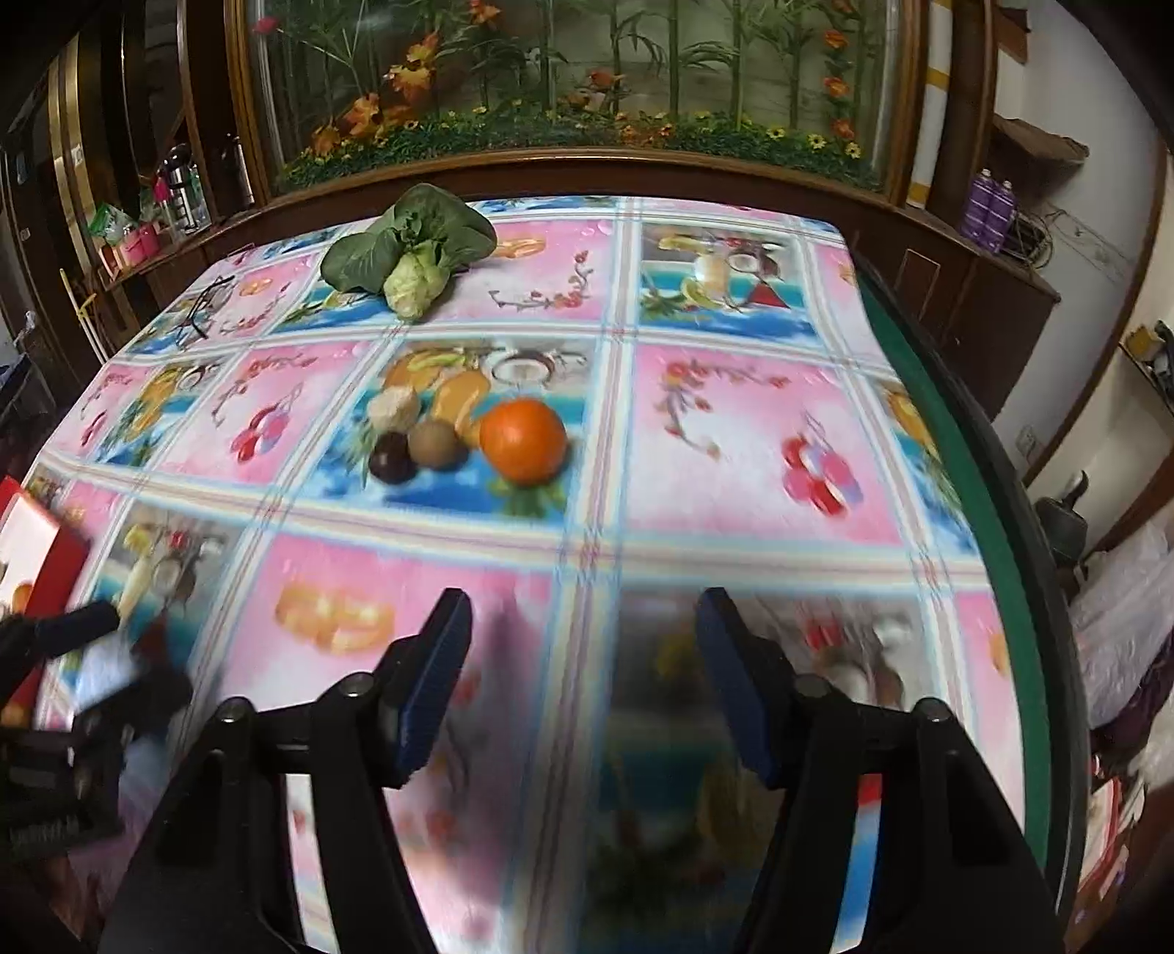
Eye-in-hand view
Prompt: If a robot cleared objects in order of distance from the camera, farthest first, would the leafy green vegetable located at x=412, y=250 be cleared before the orange located at x=523, y=441?
A. yes
B. no
Response: A.

Prompt: To get the pale round fruit located at x=393, y=408 more centred, should the arm rotate the camera a bit left?
A. no
B. yes
Response: B.

